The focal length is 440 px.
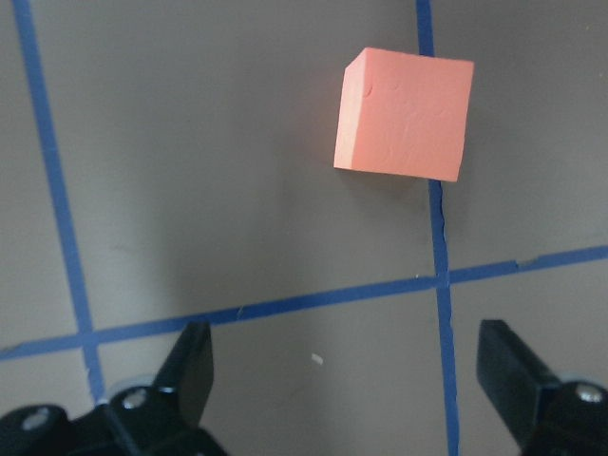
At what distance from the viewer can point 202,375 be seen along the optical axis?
135 millimetres

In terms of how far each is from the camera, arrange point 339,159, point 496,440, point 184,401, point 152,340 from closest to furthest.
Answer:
1. point 184,401
2. point 339,159
3. point 152,340
4. point 496,440

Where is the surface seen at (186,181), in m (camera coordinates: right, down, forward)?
(-0.080, -0.029, 0.285)

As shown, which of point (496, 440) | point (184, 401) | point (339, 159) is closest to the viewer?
point (184, 401)

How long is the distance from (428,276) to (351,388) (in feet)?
0.320

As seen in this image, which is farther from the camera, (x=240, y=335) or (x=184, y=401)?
(x=240, y=335)

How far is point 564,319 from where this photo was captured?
0.327 meters

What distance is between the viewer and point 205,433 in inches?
3.22

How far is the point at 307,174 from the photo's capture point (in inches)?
11.49

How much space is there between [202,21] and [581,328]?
34.0cm

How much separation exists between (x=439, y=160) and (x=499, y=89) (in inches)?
3.84

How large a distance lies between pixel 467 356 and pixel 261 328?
0.152 m

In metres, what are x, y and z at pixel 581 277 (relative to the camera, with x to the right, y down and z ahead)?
(0.197, 0.038, 0.323)

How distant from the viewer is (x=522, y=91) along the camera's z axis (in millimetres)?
297

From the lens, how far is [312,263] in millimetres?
302

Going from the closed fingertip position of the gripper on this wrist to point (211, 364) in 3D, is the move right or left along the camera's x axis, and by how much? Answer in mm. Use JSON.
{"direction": "left", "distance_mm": 45}

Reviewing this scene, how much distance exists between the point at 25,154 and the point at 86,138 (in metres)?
0.039

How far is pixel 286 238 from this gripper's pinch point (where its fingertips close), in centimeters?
14.4

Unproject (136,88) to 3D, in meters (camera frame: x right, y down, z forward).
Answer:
(-0.108, -0.085, 0.274)

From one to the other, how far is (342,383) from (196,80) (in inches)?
8.96

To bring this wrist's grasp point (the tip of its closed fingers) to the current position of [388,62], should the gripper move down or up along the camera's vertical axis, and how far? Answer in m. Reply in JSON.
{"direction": "up", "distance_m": 0.123}

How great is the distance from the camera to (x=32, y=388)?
29.7 centimetres

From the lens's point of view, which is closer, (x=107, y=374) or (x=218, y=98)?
(x=218, y=98)

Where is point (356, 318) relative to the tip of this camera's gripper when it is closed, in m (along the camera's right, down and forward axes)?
(0.020, 0.026, 0.152)

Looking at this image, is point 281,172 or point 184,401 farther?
point 281,172

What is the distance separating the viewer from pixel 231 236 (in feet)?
0.963

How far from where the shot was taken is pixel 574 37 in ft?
0.964
